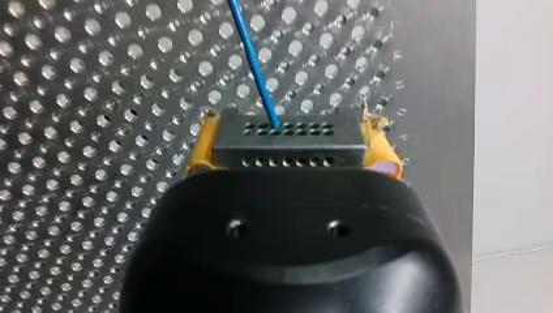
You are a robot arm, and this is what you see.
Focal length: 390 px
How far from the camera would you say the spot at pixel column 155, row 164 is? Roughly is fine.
12 in
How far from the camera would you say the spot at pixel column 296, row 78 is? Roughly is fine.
10 in
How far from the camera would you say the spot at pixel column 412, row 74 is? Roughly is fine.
10 in
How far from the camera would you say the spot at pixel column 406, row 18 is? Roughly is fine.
10 in
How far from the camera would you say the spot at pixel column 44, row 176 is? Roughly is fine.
12 in
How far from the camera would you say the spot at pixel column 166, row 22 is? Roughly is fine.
10 in
